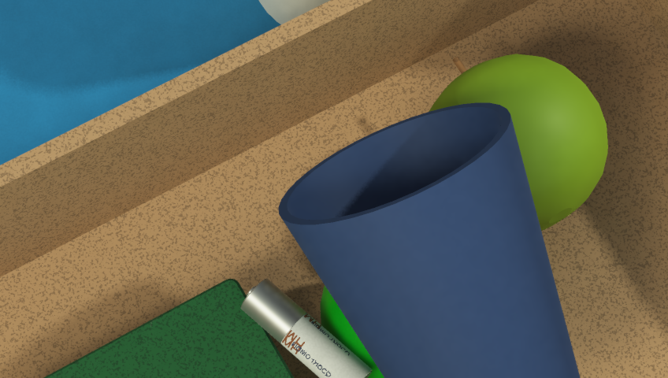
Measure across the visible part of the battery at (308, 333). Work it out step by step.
Actual span ≈ 1.4 cm
Endpoints: (291, 353), (318, 323)
Span in the image = √((318 - 291)² + (353 - 323)²) = 40 px
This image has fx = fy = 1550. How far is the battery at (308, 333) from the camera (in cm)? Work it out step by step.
Depth = focal length × actual span / span in the image = 1550 × 1.4 / 40 = 54.2 cm
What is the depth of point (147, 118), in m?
0.554
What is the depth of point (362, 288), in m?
0.475
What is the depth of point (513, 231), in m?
0.475
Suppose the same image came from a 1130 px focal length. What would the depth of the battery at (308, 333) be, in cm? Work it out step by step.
Depth = focal length × actual span / span in the image = 1130 × 1.4 / 40 = 39.5 cm
